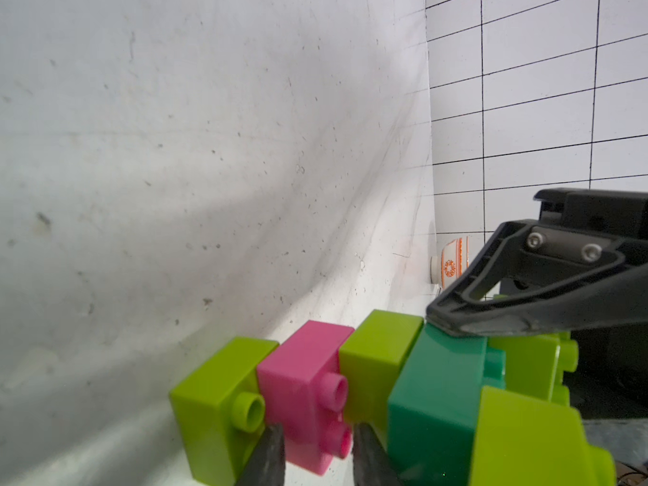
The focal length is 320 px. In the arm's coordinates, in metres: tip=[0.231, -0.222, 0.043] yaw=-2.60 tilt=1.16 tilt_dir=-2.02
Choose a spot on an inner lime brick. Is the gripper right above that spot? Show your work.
Inner lime brick: pixel (375, 354)
Where the gripper would land: (299, 436)
Offset right in the image ~ 0.011 m
Offset up in the image ~ 0.022 m
Image right, in the arm's axes = (cos(yaw), sin(yaw)) = (cos(-2.60), sin(-2.60)) = (-0.857, -0.516)
Image up, in the arm's axes = (-sin(yaw), cos(yaw)) = (0.516, -0.857)
Move = offset right * image right + offset up * image up = 0.011 * (-0.857, -0.516) + 0.022 * (0.516, -0.857) = (0.002, -0.025) m
New position = tip + move = (0.231, -0.222) + (0.002, -0.025) = (0.233, -0.247) m
Distance to move = sqrt(0.002**2 + (-0.025)**2) = 0.025 m
Lined up (within 0.02 m)? 0.025 >= 0.02, so no
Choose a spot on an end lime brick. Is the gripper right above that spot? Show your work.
End lime brick: pixel (218, 415)
Where the gripper would land: (299, 436)
Offset right in the image ~ -0.022 m
Offset up in the image ~ 0.011 m
Image right, in the arm's axes = (cos(yaw), sin(yaw)) = (cos(-2.60), sin(-2.60)) = (-0.857, -0.516)
Image up, in the arm's axes = (-sin(yaw), cos(yaw)) = (0.516, -0.857)
Move = offset right * image right + offset up * image up = -0.022 * (-0.857, -0.516) + 0.011 * (0.516, -0.857) = (0.025, 0.002) m
New position = tip + move = (0.231, -0.222) + (0.025, 0.002) = (0.256, -0.220) m
Distance to move = sqrt(0.025**2 + 0.002**2) = 0.025 m
Lined up (within 0.02 m)? 0.025 >= 0.02, so no
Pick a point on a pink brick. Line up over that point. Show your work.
Pink brick: pixel (302, 380)
Where the gripper would land: (299, 436)
Offset right in the image ~ -0.007 m
Offset up in the image ~ 0.018 m
Image right, in the arm's axes = (cos(yaw), sin(yaw)) = (cos(-2.60), sin(-2.60)) = (-0.857, -0.516)
Image up, in the arm's axes = (-sin(yaw), cos(yaw)) = (0.516, -0.857)
Move = offset right * image right + offset up * image up = -0.007 * (-0.857, -0.516) + 0.018 * (0.516, -0.857) = (0.015, -0.012) m
New position = tip + move = (0.231, -0.222) + (0.015, -0.012) = (0.246, -0.234) m
Distance to move = sqrt(0.015**2 + (-0.012)**2) = 0.019 m
Lined up already (within 0.02 m)? 0.019 < 0.02, so yes
